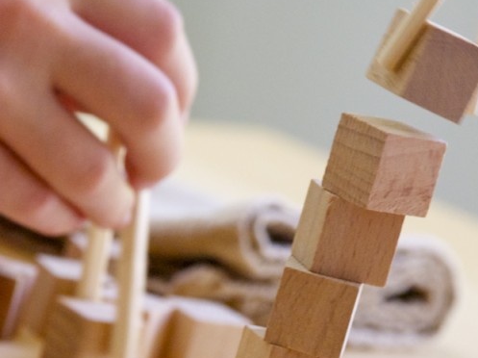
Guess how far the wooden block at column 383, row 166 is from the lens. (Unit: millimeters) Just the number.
466

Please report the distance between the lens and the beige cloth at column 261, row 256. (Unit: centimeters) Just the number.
75.1

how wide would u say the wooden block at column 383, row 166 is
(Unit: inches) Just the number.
0.9

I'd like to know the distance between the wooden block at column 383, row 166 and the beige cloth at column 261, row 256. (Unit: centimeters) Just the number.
28.8

